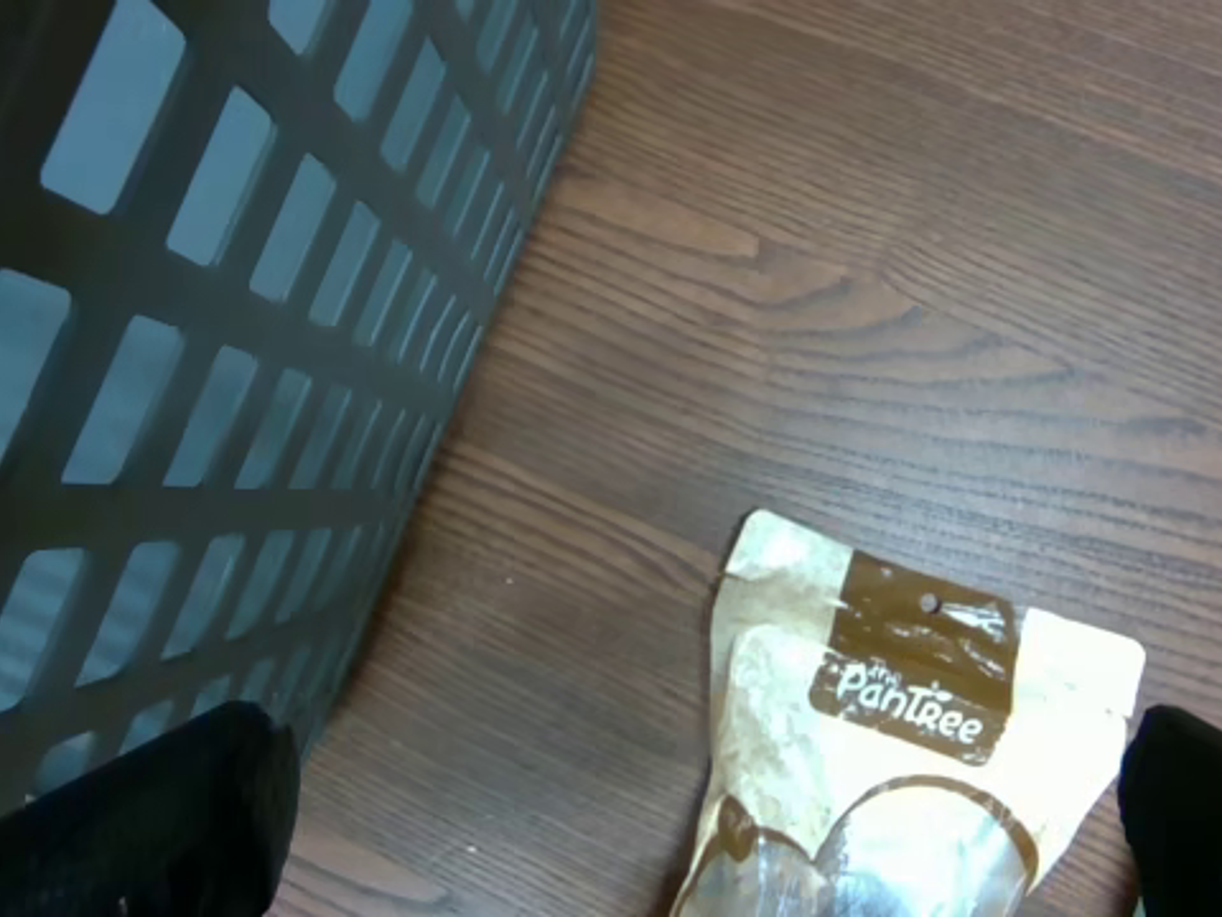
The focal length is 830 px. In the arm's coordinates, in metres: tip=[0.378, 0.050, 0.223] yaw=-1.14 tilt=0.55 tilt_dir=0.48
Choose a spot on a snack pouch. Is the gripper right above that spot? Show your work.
Snack pouch: pixel (922, 709)
Spot straight below the gripper: (698, 604)
Error right in the picture ≈ 0.082 m
Error up in the picture ≈ -0.035 m
Picture right, in the arm's axes = (cos(yaw), sin(yaw)) = (cos(-1.14), sin(-1.14)) = (0.418, -0.909)
Picture up, in the arm's axes = (-sin(yaw), cos(yaw)) = (0.909, 0.418)
Move = error right × picture right + error up × picture up = 0.082 × (0.418, -0.909) + (-0.035) × (0.909, 0.418) = (0.002, -0.089) m
Goal = tip + move = (0.378, 0.050) + (0.002, -0.089) = (0.380, -0.039) m
Length of the move = √(0.002² + (-0.089)²) = 0.089 m
Lined up (within 0.02 m)? 0.089 ≥ 0.02, so no
